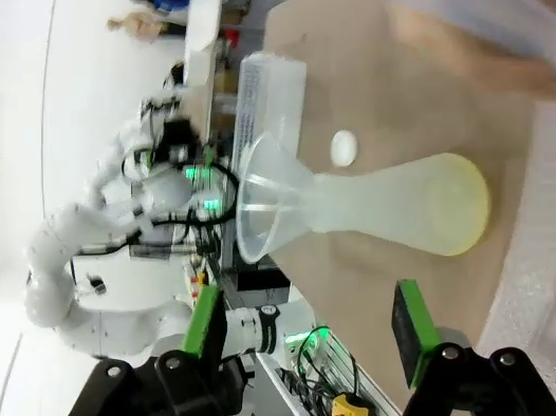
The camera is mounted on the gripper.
Prompt: Say the depth of the point at <534, 233>.
Response: approximately 23 centimeters

Prompt: Give the 3D distance separating the point at <552, 286> and the point at <22, 114>.
Response: approximately 421 centimeters

Prompt: The point at <73, 318> is how far from the point at <51, 123>?
Response: approximately 343 centimeters

Prompt: what is distance of the point at <10, 60> to the camera
Response: approximately 297 centimeters

Prompt: Which one is less deep in the scene, the point at <143, 20> or the point at <73, 318>?
Response: the point at <73, 318>

Prompt: Roughly how far is the point at <534, 233> from the point at <10, 60> in the actual scene?
Response: approximately 425 centimeters

Prompt: Farther one, the point at <51, 123> or the point at <552, 286>?
Response: the point at <51, 123>

